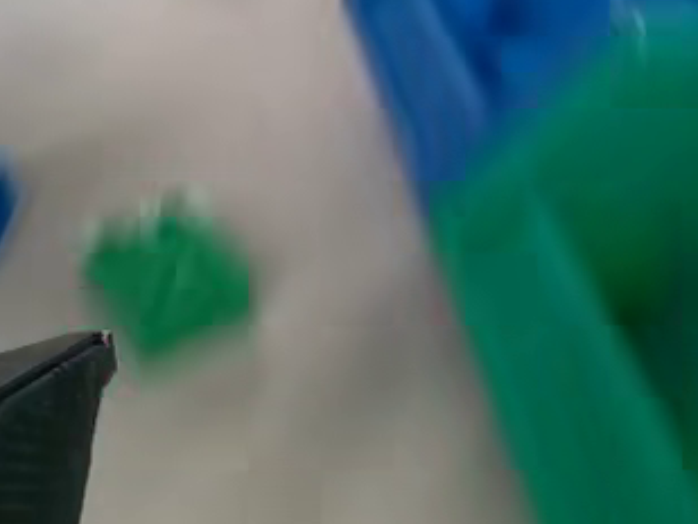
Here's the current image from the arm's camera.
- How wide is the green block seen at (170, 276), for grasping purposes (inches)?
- around 1.4 inches
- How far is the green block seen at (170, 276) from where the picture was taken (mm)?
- around 219 millimeters
